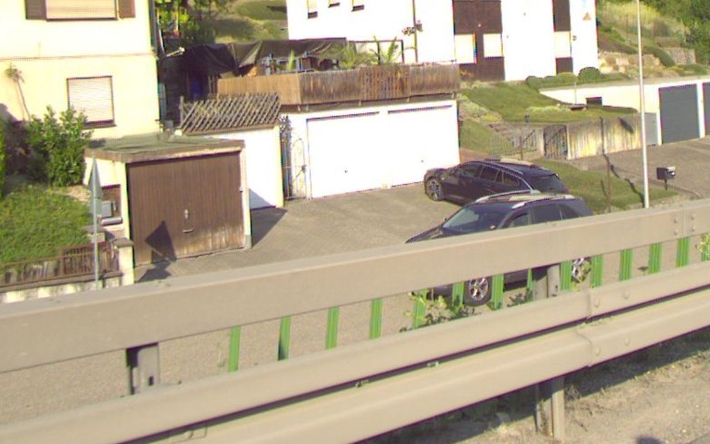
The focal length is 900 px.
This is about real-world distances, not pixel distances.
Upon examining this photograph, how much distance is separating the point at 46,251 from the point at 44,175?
3445mm

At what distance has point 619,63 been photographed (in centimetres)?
4469

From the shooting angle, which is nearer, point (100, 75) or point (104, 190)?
point (104, 190)

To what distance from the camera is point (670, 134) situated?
114ft

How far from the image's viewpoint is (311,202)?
1027 inches

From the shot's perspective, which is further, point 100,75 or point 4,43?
point 100,75

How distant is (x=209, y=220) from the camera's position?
815 inches

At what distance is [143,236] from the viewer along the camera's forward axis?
65.2 ft

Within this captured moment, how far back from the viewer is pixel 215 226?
819 inches

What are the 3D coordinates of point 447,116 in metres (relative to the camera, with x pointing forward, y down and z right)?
(29.66, -3.37, 3.11)

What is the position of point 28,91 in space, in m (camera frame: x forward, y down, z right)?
(22.96, -3.20, -8.38)

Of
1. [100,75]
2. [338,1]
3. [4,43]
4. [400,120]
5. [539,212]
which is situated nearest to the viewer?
[539,212]

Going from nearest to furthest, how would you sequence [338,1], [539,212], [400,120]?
[539,212] < [400,120] < [338,1]

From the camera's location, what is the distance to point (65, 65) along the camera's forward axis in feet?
76.7

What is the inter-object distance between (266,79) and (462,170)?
6739 millimetres

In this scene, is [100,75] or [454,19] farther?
[454,19]

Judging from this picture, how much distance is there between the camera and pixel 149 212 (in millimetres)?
19910

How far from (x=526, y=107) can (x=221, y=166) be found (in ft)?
58.1

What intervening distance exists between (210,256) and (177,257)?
28.8 inches

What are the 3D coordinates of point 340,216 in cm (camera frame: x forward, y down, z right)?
(2459, -18, -39)

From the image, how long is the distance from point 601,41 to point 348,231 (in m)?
27.5

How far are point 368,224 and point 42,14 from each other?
32.6 feet

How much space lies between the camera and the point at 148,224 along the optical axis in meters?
19.9
